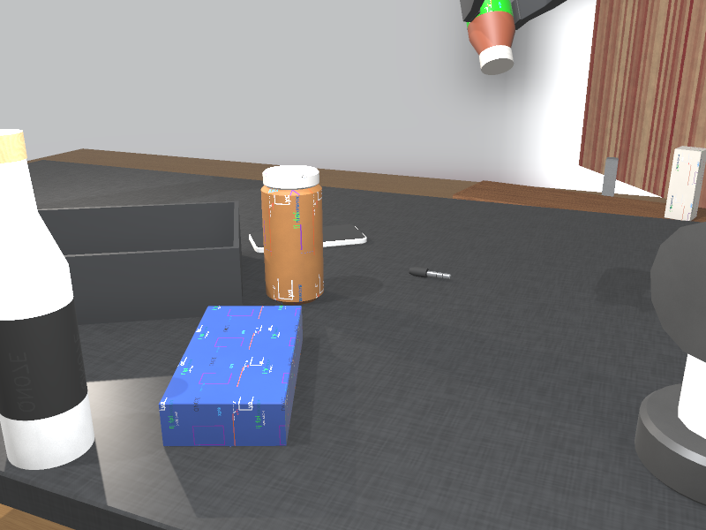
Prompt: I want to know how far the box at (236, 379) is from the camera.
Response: ~20.8 inches.

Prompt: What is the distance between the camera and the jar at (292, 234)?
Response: ~28.6 inches.

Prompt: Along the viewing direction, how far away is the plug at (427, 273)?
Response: ~32.8 inches.

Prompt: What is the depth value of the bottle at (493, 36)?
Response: ~24.4 inches.

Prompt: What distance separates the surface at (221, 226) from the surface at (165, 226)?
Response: ~2.8 inches.

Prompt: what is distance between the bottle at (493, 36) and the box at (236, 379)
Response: ~14.9 inches.

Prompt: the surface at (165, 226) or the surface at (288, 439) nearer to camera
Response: The surface at (288, 439).

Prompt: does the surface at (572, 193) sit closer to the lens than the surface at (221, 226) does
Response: Nope.

